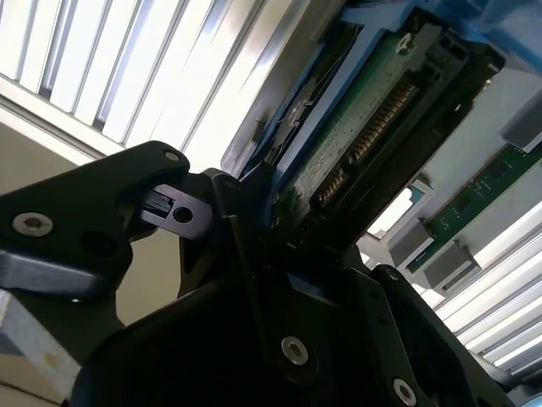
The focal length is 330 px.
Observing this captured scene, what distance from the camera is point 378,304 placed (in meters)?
0.088

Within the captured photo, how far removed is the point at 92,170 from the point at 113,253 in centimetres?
2.7

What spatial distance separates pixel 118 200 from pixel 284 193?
5.5 centimetres

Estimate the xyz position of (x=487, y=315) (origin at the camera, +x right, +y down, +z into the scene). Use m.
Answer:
(0.196, 0.099, 0.301)

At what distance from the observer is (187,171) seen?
0.351 ft

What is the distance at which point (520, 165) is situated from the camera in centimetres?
20.5

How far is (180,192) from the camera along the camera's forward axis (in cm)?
9.8

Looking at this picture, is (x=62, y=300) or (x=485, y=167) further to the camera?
(x=485, y=167)

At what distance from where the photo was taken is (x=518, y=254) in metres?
0.267

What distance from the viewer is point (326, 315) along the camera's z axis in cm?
8.3

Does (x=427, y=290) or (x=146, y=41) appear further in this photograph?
(x=427, y=290)

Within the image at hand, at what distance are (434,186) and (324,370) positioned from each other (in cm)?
20.3

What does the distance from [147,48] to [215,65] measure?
45 millimetres

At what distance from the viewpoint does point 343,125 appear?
99 millimetres

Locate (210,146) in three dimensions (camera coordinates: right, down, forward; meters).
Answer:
(-0.045, -0.044, 0.244)

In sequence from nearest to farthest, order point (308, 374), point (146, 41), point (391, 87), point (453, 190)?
point (308, 374) → point (391, 87) → point (146, 41) → point (453, 190)

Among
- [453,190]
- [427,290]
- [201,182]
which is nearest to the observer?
[201,182]

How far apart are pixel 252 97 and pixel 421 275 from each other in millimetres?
193

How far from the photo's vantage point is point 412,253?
24.3 centimetres

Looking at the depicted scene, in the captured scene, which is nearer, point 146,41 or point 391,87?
point 391,87

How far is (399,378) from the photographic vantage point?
2.66 inches

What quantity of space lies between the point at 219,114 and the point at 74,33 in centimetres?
10.4

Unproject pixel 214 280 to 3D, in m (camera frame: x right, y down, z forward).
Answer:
(-0.014, 0.018, 0.080)
